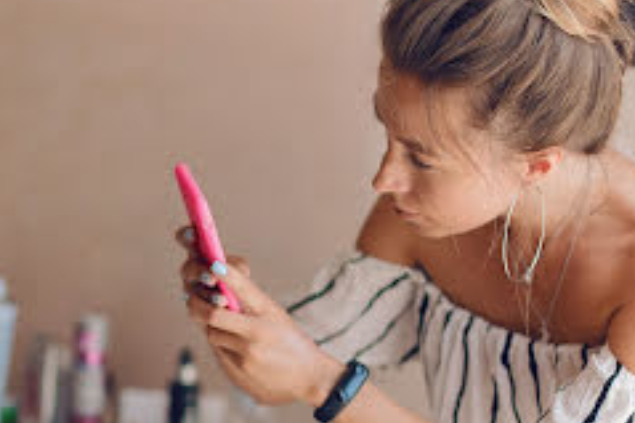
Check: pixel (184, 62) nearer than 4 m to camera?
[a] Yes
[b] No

a

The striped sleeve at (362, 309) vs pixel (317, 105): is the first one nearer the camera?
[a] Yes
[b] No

a

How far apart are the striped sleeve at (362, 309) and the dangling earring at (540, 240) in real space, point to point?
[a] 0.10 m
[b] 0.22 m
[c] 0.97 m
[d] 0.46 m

b

